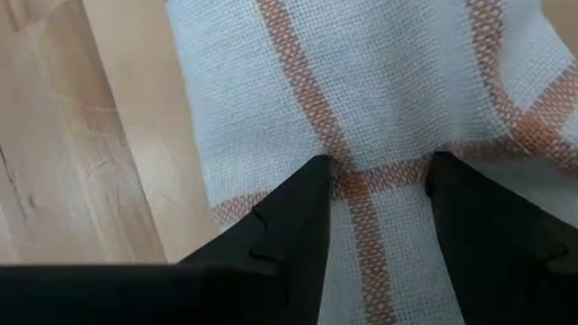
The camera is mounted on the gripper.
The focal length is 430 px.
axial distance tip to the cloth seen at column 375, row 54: 0.011 meters
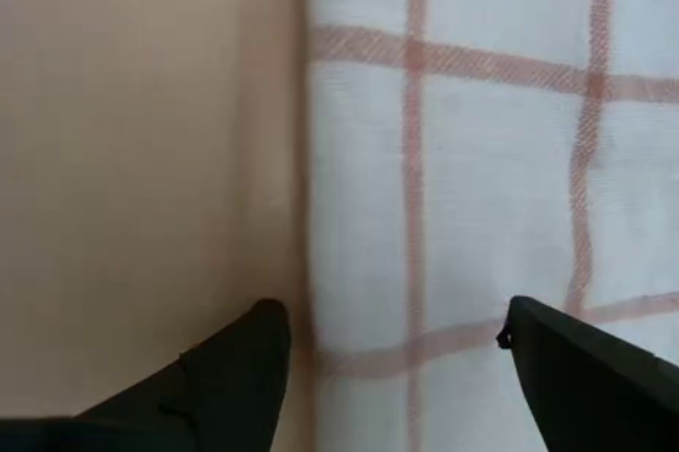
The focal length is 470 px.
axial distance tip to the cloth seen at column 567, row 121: 0.033 meters
